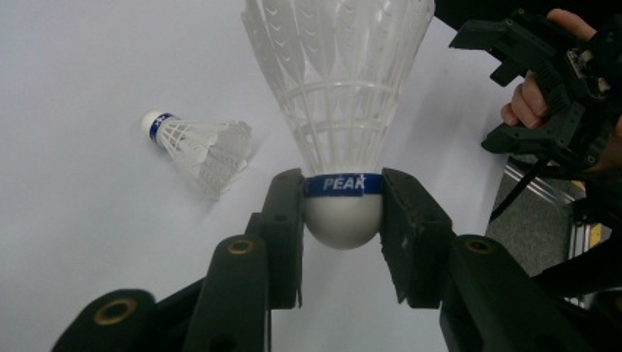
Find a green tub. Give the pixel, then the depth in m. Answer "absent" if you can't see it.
absent
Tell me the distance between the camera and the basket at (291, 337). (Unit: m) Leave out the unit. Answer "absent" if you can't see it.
absent
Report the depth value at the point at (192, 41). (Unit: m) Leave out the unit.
0.300
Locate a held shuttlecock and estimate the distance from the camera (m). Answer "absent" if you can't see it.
(342, 138), 0.092 metres
